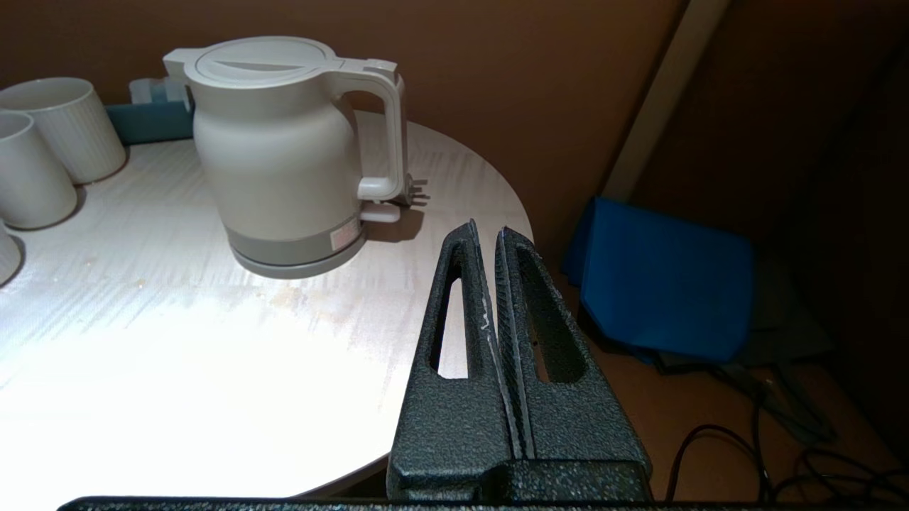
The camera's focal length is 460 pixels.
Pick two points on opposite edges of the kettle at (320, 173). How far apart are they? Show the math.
Actual size ≈ 20.0 cm
Edges: (270, 36), (351, 257)
Size in the image = √((351 − 270)² + (257 − 36)²) = 235 px
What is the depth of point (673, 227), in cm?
67.7
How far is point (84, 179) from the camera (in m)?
0.53
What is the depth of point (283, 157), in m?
0.35
